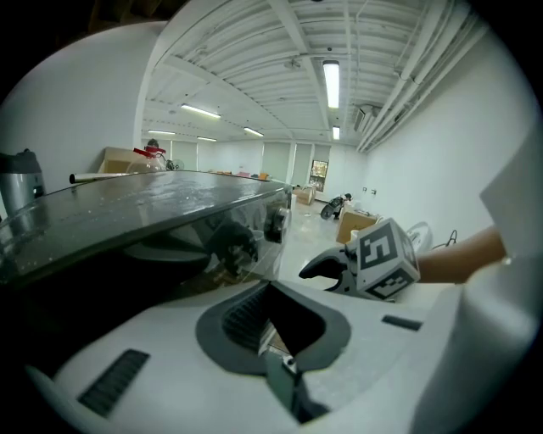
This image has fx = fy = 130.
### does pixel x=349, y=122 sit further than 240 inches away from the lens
No

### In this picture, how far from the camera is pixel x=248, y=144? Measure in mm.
Somewhere near 4920 millimetres.

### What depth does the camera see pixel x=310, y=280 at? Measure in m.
It's 1.425 metres away.

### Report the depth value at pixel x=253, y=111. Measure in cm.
Maybe 301.9 centimetres.

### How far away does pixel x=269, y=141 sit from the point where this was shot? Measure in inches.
Looks like 192.9 inches.

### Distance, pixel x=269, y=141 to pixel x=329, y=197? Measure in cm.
That's roughly 341.7 centimetres.

